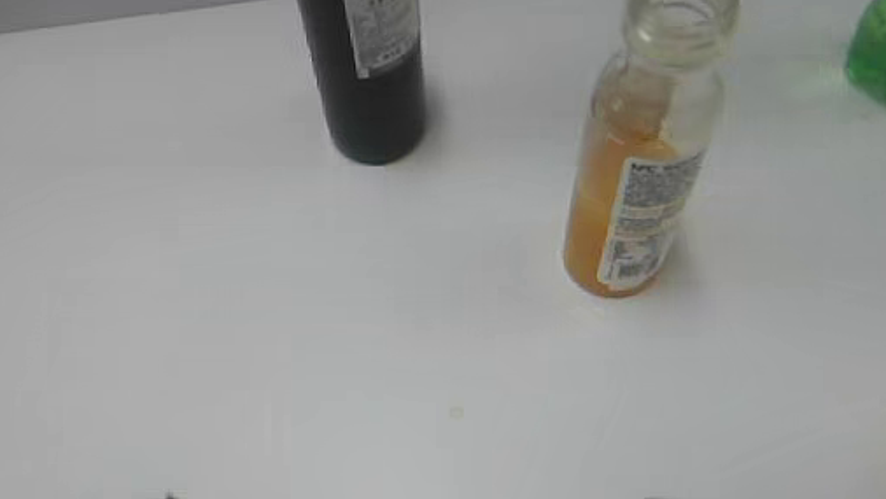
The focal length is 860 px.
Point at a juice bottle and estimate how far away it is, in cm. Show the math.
Pixel: (657, 95)
Edges: (591, 106), (707, 146)
Apparent size = sqrt((707 - 591)**2 + (146 - 106)**2) = 123 px
True size ~ 4.7 cm
Depth = focal length * true size / apparent size = 860 * 4.7 / 123 = 32.9 cm
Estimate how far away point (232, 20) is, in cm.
56.4
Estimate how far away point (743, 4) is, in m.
0.530
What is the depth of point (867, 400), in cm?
41.1
